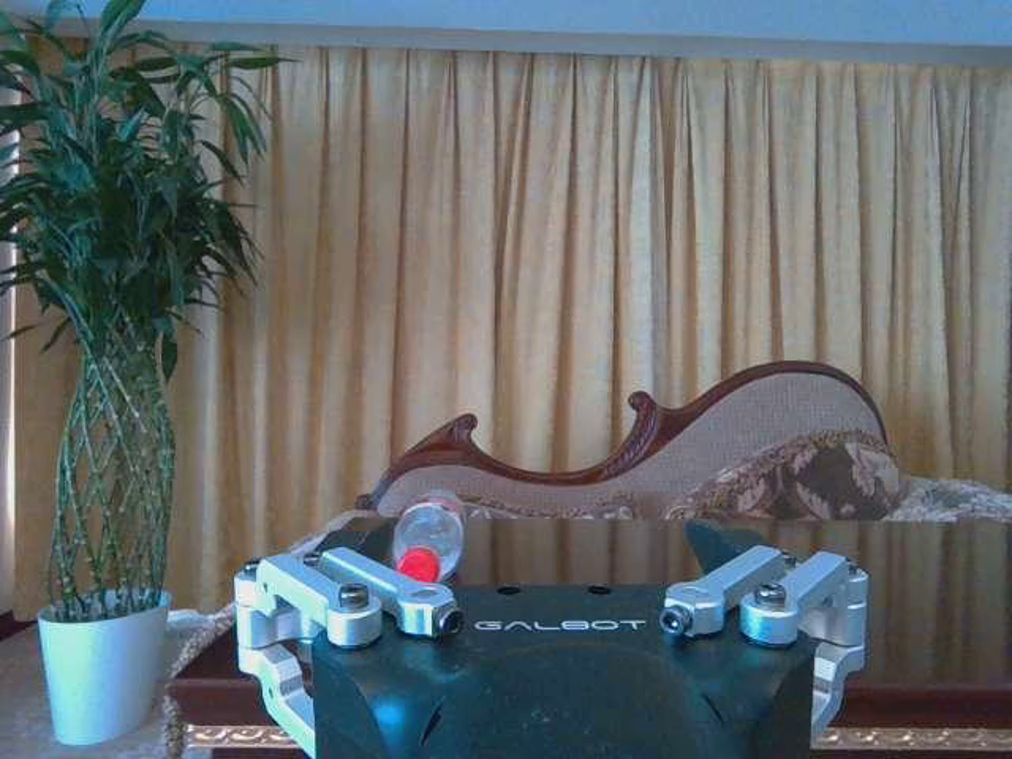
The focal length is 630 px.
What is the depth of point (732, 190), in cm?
258.5
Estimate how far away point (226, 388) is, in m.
2.469
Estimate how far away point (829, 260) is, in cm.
259.0
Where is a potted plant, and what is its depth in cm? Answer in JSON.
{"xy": [124, 233], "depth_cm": 172.4}
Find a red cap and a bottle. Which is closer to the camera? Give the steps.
Red cap: at (419, 562), depth ~ 47.6 cm
Bottle: at (430, 528), depth ~ 56.8 cm
Depths: 47.6 < 56.8
Closer to the camera: red cap
